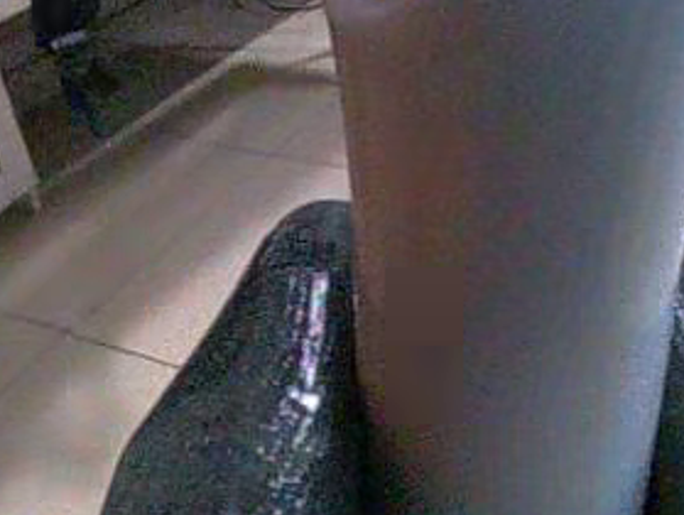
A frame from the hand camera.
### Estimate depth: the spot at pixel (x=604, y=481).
The camera is 6.3 cm from the spot at pixel (x=604, y=481).

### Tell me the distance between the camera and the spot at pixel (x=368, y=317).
The depth is 6.3 cm.

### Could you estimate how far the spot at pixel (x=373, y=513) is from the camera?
Its depth is about 7.0 cm.

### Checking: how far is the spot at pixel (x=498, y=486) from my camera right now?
Approximately 6.2 cm.

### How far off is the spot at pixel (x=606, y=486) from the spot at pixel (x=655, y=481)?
I'd say 0.4 cm.

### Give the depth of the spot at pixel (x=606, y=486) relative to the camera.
6.3 cm from the camera.

